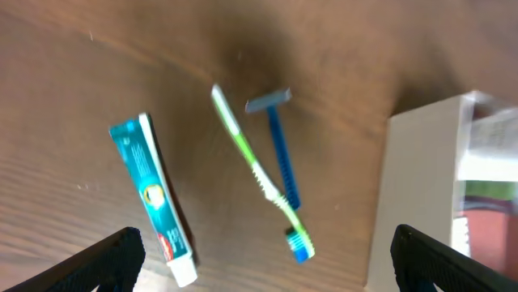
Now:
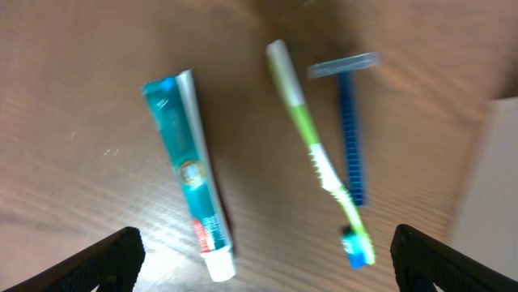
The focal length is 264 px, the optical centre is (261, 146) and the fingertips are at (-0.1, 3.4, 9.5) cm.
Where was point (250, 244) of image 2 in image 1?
[209, 252]
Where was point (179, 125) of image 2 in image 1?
[140, 157]
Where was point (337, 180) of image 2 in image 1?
[275, 190]
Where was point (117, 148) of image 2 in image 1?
[88, 184]
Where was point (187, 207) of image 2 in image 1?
[151, 225]
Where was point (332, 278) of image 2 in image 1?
[283, 275]
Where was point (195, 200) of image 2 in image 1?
[158, 218]
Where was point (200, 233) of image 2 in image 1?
[164, 245]
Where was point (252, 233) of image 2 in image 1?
[209, 243]
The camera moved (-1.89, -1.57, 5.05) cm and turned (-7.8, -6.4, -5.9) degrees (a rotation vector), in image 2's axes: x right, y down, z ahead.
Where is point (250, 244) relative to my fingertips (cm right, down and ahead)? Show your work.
Same point in image 1: (209, 252)
Lens distortion: small
With the camera's turn undone = (209, 252) rotated by (7.8, 6.4, 5.9) degrees = (232, 207)
Disparity in y = 207 - 244 = -37 px
Pixels from centre = 207 - 146 = 61 px
Depth = (focal length · move down - pixels from centre · move ahead) / disparity = (264 · (-1.57) - 61 · 5.05) / (-37) = (-414.48 - 308.05) / (-37) = -722.53 / (-37) = 19.5 cm
Right of the camera = (x - centre x) · depth / focal length = (250 - 261) · 19.5 / 264 = -0.8 cm
Down from the camera = (y - centre y) · depth / focal length = (244 - 146) · 19.5 / 264 = 7.2 cm
From the fingertips = (right, down, depth) - fingertips = (-0.8, 7.2, 19.5) - (-0.1, 3.4, 9.5) = (-0.7, 3.8, 10.0) cm
Between the fingers? no
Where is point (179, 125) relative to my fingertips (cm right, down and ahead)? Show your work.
Same point in image 1: (140, 157)
Lens distortion: small
With the camera's turn undone = (140, 157) rotated by (7.8, 6.4, 5.9) degrees = (175, 111)
Disparity in y = 111 - 125 = -14 px
Pixels from centre = 111 - 146 = -35 px
Depth = (focal length · move down - pixels from centre · move ahead) / disparity = (264 · (-1.57) - (-35) · 5.05) / (-14) = (-414.48 - (-176.75)) / (-14) = -237.73 / (-14) = 17.0 cm
Right of the camera = (x - centre x) · depth / focal length = (179 - 261) · 17.0 / 264 = -5.3 cm
Down from the camera = (y - centre y) · depth / focal length = (125 - 146) · 17.0 / 264 = -1.4 cm
From the fingertips = (right, down, depth) - fingertips = (-5.3, -1.4, 17.0) - (-0.1, 3.4, 9.5) = (-5.2, -4.8, 7.5) cm
Between the fingers? no
